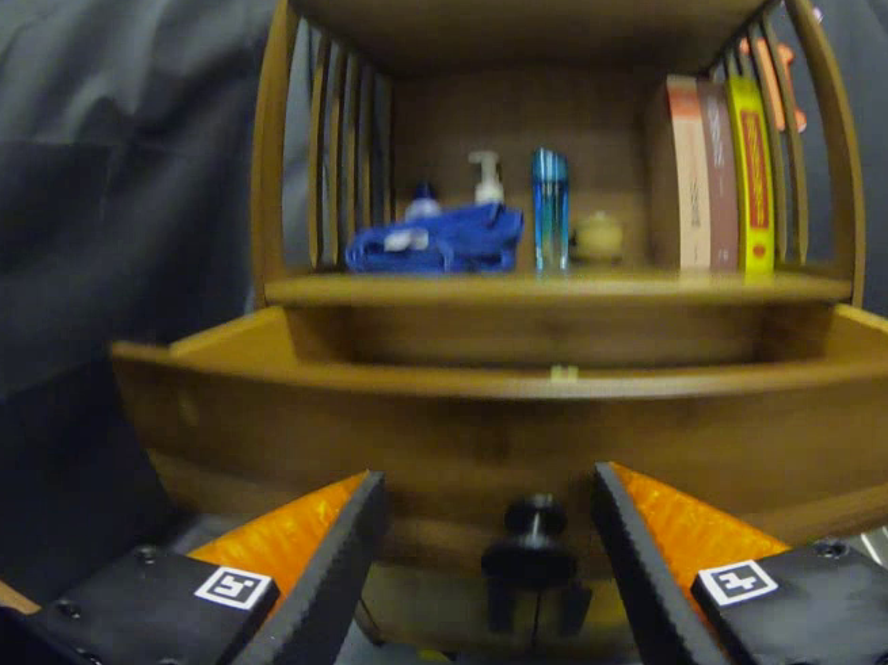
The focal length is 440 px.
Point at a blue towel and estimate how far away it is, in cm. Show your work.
Position in the image: (472, 233)
Edges: (351, 243), (520, 236)
Apparent span = √((520 − 351)² + (243 − 236)²) = 169 px
True span ≈ 19.3 cm
Depth = focal length × true span / apparent span = 440 × 19.3 / 169 = 50.2 cm
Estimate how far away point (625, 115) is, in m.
0.650
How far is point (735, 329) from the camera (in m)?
0.468
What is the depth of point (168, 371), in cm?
18.7
